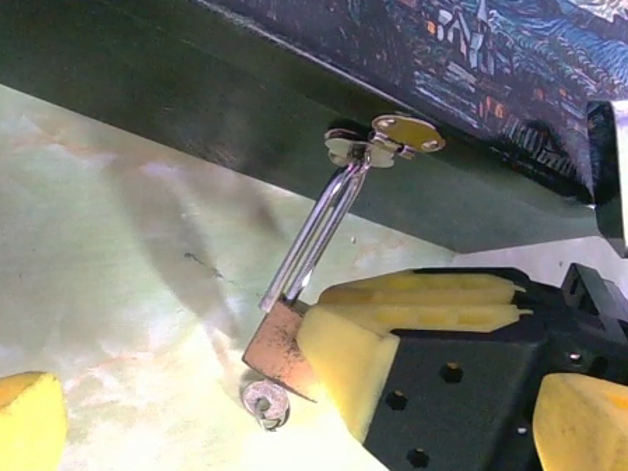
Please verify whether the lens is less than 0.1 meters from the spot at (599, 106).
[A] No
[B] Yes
[A]

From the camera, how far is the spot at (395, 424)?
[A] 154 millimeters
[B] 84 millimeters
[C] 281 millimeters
[A]

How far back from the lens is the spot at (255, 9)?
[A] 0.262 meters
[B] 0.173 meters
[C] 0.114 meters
[C]

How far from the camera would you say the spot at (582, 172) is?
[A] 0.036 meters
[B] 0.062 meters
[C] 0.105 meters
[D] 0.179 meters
[D]

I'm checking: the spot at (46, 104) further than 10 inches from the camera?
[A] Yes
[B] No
[B]

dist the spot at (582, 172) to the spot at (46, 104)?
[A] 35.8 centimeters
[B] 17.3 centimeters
[B]

